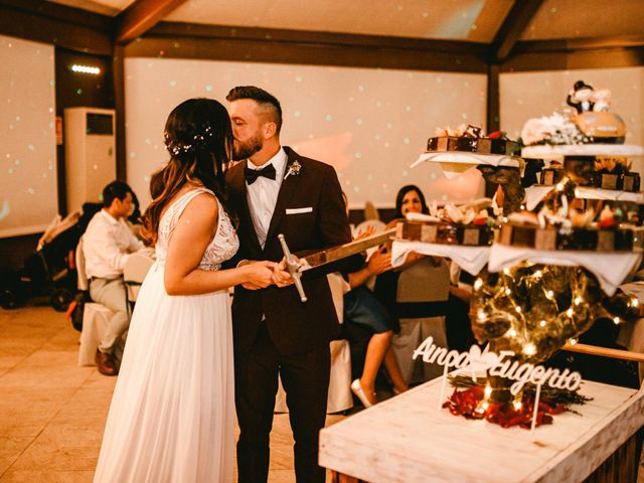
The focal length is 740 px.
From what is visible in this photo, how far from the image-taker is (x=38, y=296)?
27.3 ft

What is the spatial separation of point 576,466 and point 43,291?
7363 millimetres

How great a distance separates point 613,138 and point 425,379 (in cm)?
328

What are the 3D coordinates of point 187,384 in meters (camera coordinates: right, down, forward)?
(-0.45, 0.48, 2.46)

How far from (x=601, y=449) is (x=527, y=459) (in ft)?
1.16

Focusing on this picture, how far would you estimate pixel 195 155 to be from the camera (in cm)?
246

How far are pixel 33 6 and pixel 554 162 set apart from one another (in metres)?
6.99

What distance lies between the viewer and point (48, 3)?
8.16 meters

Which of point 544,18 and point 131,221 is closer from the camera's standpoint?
point 131,221

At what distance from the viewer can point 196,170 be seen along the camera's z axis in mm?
2461

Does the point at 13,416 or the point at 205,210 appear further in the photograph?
the point at 13,416

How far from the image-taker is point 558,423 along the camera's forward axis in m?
2.12

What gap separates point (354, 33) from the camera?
10.0 meters

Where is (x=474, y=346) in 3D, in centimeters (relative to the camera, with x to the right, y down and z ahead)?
(43, 30, 210)

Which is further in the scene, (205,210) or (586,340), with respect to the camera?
(586,340)

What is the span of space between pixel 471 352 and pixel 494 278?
0.24 m

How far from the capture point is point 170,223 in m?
2.41

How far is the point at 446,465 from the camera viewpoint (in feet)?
5.94

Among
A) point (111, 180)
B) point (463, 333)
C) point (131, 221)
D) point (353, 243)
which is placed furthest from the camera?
point (111, 180)

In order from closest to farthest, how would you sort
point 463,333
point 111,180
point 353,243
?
point 353,243
point 463,333
point 111,180

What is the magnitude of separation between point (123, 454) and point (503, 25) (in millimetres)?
9251

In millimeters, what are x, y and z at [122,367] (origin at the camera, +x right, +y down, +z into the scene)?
(-696, 440, 2564)

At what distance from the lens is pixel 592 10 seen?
9.67 m
